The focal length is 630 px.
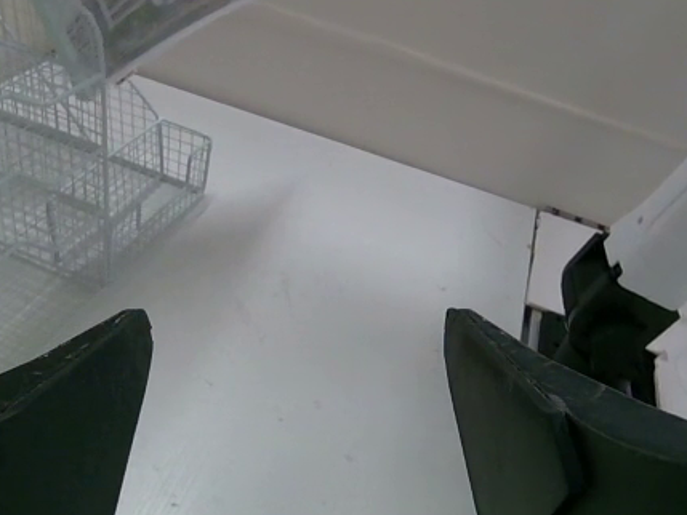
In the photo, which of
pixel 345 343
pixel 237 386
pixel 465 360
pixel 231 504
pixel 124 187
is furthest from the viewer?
pixel 124 187

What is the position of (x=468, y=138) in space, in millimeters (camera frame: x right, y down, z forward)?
(155, -149, 787)

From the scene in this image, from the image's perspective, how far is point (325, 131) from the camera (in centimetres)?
84.3

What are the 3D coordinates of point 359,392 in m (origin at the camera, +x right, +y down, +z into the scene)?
(0.013, 0.112, 0.521)

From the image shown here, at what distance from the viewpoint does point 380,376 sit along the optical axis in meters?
0.54

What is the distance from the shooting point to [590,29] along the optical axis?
0.68 m

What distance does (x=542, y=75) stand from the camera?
721 mm

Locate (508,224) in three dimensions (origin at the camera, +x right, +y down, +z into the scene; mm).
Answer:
(198, -40, 764)

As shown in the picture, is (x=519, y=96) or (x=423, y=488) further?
(x=519, y=96)

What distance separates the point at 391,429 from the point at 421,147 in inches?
16.71

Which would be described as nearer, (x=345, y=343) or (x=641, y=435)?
(x=641, y=435)

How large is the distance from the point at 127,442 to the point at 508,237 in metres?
0.66

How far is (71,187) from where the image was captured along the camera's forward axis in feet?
2.10

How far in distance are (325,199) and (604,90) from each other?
335 mm

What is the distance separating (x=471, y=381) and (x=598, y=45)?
0.67 metres

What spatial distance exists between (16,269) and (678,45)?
694mm

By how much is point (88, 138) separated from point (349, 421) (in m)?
0.46

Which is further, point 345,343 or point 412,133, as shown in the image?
point 412,133

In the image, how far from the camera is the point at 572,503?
0.248 ft

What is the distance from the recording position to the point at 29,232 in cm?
58.3

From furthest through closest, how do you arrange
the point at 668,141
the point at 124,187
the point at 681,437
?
1. the point at 668,141
2. the point at 124,187
3. the point at 681,437

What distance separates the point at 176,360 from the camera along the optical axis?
1.662 ft

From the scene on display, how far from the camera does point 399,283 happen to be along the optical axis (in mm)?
638
